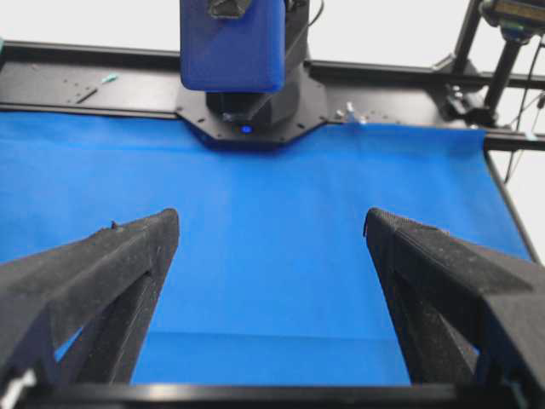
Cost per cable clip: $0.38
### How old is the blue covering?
Can't tell its age from the photo

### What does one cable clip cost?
One cable clip costs $0.38.

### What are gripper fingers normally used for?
They are normally used for grasping and holding objects.

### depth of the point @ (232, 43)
It's about 30.4 centimeters away.

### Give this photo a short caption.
Black gripper fingers over a blue work surface

